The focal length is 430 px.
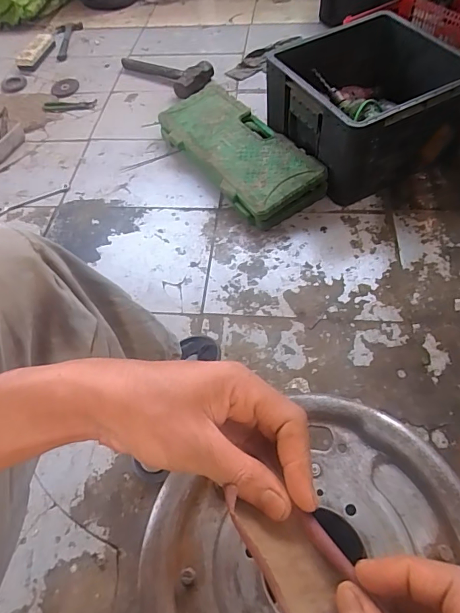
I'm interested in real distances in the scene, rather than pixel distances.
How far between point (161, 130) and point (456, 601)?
47.11 inches

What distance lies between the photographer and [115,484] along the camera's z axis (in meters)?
0.70

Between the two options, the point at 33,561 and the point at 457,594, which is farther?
the point at 33,561

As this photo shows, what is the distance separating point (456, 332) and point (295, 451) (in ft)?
2.25

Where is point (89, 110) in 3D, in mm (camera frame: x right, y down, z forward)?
(-436, -609, 1323)

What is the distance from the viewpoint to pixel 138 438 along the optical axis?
0.737 ft

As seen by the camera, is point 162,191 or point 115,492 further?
point 162,191

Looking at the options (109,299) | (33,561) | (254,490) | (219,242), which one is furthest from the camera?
(219,242)

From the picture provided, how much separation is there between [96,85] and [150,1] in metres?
0.56

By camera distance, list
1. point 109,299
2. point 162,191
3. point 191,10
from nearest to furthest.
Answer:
point 109,299 → point 162,191 → point 191,10

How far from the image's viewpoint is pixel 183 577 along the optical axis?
1.237 ft

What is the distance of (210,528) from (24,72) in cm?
162.6

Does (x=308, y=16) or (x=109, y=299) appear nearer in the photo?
(x=109, y=299)

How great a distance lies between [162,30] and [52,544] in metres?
1.65

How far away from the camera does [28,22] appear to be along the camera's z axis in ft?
5.59

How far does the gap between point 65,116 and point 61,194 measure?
1.267ft

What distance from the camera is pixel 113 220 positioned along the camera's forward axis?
104.9cm

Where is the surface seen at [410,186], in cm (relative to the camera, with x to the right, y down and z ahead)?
(42.3, -28.2, 99.2)

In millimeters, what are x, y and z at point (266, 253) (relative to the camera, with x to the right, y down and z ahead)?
(81, -116, 939)

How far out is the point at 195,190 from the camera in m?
1.06

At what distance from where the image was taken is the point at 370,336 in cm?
80.3

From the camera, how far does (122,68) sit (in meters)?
1.43

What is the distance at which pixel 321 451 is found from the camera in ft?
1.43
